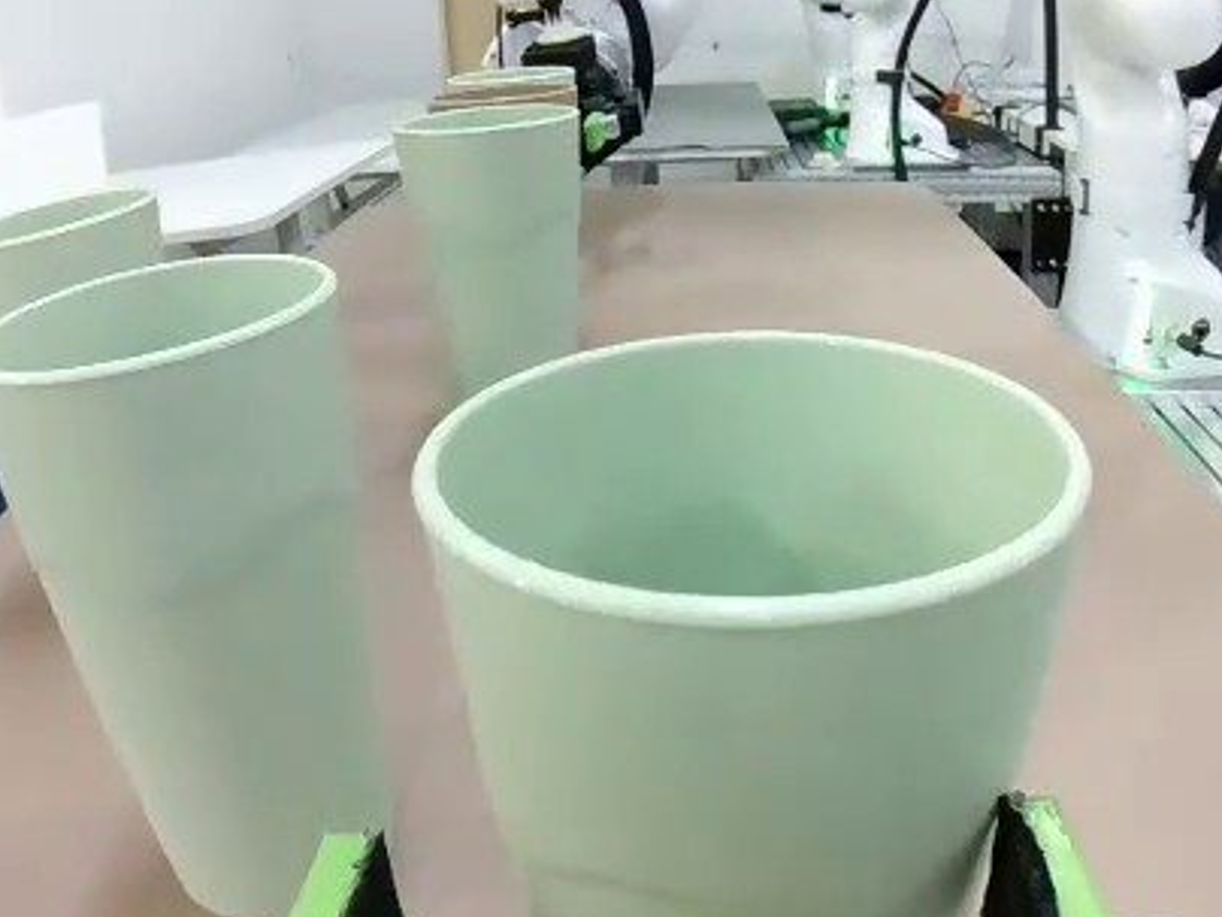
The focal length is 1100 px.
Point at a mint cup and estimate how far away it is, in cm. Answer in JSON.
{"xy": [754, 570], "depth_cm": 19.0}
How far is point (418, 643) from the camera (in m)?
0.398
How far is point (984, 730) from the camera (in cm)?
12.2
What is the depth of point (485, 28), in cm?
231.2
